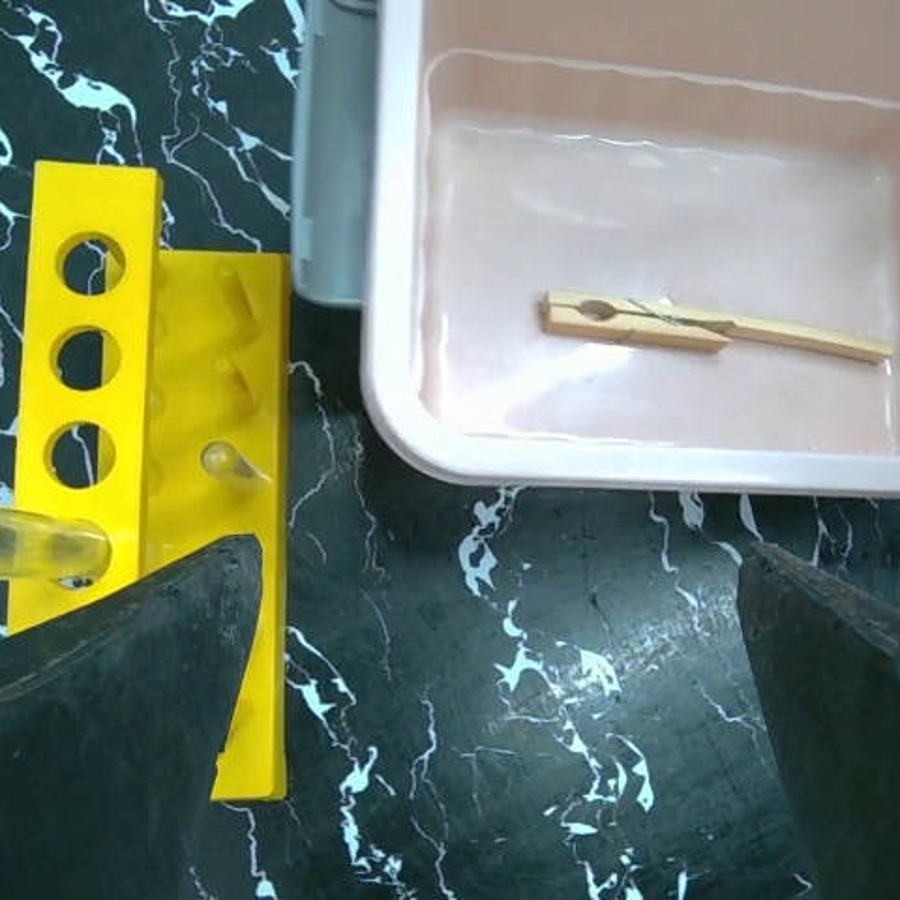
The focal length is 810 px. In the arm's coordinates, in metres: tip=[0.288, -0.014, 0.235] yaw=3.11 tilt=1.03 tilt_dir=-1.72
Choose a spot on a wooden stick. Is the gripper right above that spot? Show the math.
Wooden stick: pixel (719, 323)
Where the gripper would land: (409, 567)
Gap right in the picture ≈ 0.143 m
Gap up in the picture ≈ 0.115 m
Picture right, in the arm's axes = (cos(yaw), sin(yaw)) = (cos(3.11), sin(3.11)) = (-1.000, 0.032)
Picture up, in the arm's axes = (-sin(yaw), cos(yaw)) = (-0.032, -1.000)
Move = gap right * picture right + gap up * picture up = 0.143 * (-1.000, 0.032) + 0.115 * (-0.032, -1.000) = (-0.147, -0.110) m
New position = tip + move = (0.288, -0.014) + (-0.147, -0.110) = (0.141, -0.124) m
Length of the move = sqrt((-0.147)^2 + (-0.110)^2) = 0.184 m
Lined up (within 0.02 m)? 0.184 >= 0.02, so no
